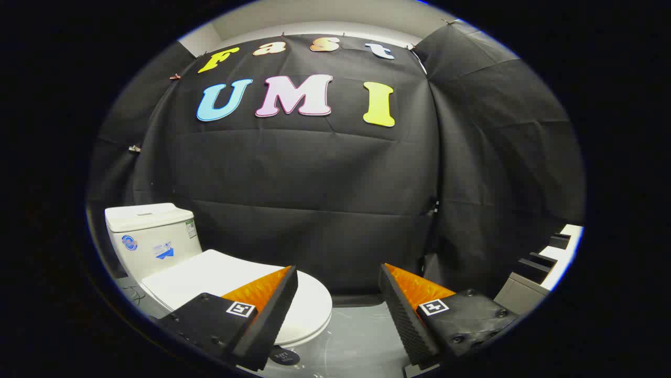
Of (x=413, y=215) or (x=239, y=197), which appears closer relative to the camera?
(x=239, y=197)

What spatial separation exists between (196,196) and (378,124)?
0.975 meters

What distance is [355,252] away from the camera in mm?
754

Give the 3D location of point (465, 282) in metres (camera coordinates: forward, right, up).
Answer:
(0.537, 0.589, -0.465)

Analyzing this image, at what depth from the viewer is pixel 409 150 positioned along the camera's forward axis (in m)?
0.769

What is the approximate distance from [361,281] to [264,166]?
0.783 meters

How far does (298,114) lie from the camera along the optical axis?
27.38 inches

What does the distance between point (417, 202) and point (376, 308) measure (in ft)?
2.204

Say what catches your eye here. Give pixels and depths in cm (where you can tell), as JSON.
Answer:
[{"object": "floor", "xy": [361, 336]}, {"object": "tank", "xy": [149, 233]}, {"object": "black cloth wall", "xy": [314, 184], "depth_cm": 71.8}, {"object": "toilet", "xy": [173, 262]}]

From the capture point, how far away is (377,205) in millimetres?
758

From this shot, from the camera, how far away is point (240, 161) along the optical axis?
2.185 ft

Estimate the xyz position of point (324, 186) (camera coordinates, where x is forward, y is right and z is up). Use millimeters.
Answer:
(724, -64, 45)

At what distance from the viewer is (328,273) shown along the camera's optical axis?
74.0 centimetres

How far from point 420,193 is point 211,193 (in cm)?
100.5

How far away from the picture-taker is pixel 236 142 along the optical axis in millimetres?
659

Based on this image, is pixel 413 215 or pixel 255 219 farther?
pixel 413 215

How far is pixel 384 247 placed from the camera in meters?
0.774
